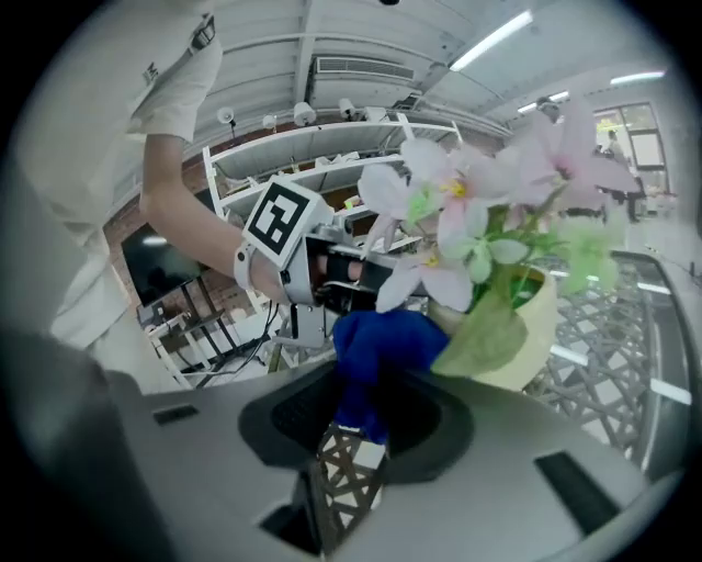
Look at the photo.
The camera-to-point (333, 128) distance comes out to 1215 millimeters.
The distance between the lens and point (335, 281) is 144 millimeters.
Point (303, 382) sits 68 millimeters from the camera.
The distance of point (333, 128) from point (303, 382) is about 1853 millimeters.
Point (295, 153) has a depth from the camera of 1434 millimeters.
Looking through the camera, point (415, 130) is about 1554 millimeters away.
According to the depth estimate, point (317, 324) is 154 millimeters from the camera.
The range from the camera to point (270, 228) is 130 millimeters.
